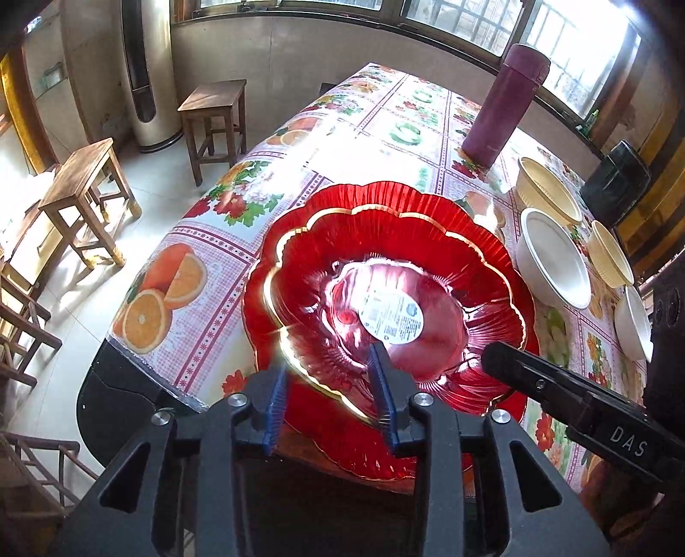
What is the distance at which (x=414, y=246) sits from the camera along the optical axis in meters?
0.19

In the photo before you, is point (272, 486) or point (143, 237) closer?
point (272, 486)

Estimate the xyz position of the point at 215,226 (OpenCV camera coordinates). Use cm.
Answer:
(-9.1, -4.3, 19.4)

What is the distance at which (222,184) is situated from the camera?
229 millimetres

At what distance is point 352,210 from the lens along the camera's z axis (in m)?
0.18

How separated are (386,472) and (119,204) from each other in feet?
5.00

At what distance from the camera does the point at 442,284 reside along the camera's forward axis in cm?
18.3

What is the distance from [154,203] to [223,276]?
1.35m

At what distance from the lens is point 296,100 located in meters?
1.27

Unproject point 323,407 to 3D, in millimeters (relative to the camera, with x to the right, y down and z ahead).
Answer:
(-3, 56, 107)

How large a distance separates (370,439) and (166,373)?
128 millimetres

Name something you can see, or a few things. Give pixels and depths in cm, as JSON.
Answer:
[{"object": "bottom plate", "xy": [484, 232], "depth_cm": 18.7}, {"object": "desk", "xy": [240, 257], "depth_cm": 18.4}]

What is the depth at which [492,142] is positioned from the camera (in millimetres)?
306

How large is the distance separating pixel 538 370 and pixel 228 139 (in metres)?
1.30

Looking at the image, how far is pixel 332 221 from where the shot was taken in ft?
0.56

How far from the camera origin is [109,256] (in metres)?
0.91

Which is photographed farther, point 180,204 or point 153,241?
point 180,204
